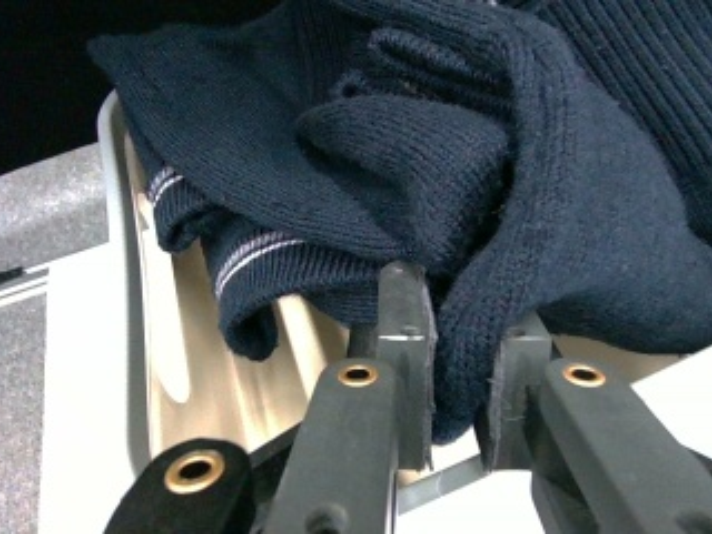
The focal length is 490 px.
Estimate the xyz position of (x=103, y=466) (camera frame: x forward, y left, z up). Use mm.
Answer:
(207, 103, -82)

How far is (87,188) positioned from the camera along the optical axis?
130.0cm

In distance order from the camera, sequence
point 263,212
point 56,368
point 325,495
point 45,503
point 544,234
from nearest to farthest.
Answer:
point 325,495, point 544,234, point 263,212, point 45,503, point 56,368

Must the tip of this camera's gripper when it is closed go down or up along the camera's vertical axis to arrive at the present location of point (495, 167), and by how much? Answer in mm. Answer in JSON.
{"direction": "up", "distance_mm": 25}

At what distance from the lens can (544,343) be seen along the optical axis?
0.074 m

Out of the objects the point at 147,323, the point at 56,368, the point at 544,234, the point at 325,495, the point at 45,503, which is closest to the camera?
the point at 325,495

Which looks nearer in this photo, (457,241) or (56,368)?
(457,241)

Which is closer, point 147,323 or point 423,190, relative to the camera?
point 423,190

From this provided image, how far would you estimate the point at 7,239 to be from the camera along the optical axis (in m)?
1.226

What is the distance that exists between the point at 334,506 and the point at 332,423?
0.042 ft

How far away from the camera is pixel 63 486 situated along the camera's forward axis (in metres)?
0.205

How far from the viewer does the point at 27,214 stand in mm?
1267

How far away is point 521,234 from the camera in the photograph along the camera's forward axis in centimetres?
7.9

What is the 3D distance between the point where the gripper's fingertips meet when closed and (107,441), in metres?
0.174

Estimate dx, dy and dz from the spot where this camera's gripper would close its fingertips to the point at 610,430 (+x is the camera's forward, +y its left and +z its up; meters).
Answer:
(-0.054, -0.012, -0.014)

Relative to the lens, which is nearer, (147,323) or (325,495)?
(325,495)

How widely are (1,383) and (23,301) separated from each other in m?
0.194

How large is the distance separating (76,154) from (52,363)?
135.1cm

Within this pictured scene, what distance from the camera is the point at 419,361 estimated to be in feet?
0.249

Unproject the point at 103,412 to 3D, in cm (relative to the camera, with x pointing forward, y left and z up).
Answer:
(22.1, 11.0, -6.4)

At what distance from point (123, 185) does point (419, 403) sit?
0.145 meters

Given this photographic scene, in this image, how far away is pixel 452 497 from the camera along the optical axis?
0.079m

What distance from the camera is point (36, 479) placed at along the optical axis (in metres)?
0.891

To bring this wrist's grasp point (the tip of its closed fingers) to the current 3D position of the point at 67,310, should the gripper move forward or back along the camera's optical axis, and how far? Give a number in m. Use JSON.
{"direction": "forward", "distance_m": 0.145}

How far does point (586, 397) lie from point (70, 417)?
9.00 inches

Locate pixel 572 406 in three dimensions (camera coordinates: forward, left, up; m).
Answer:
(0.062, -0.029, -0.019)
